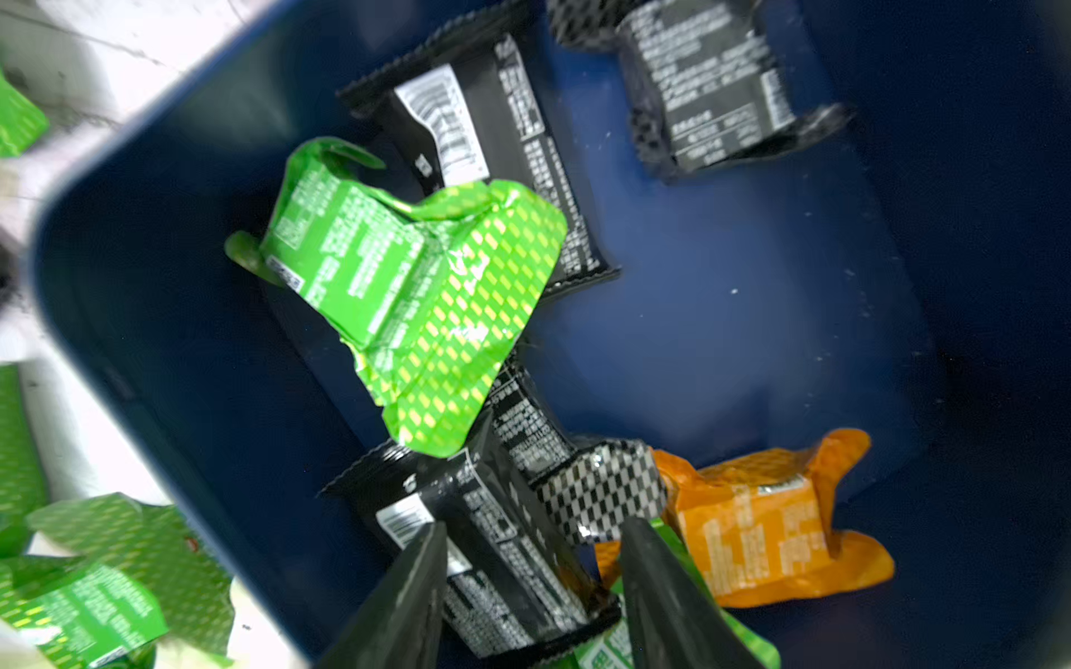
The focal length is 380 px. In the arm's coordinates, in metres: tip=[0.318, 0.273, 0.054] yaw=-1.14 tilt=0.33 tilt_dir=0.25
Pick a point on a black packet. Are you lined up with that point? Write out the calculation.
Black packet: at (509, 573)
Spot straight below the gripper: (531, 528)
Gap right in the image ≈ -0.006 m
Gap up in the image ≈ -0.013 m
Image right, in the arm's axes = (cos(yaw), sin(yaw)) = (cos(-1.14), sin(-1.14)) = (0.418, -0.909)
Image up, in the arm's axes = (-sin(yaw), cos(yaw)) = (0.909, 0.418)
Move = gap right * image right + gap up * image up = -0.006 * (0.418, -0.909) + (-0.013) * (0.909, 0.418) = (-0.014, 0.000) m
Target = tip + move = (0.318, 0.273) + (-0.014, 0.000) = (0.304, 0.273) m
Distance to move = sqrt((-0.014)^2 + 0.000^2) = 0.014 m
Lined up (within 0.02 m)? 0.014 < 0.02, so yes
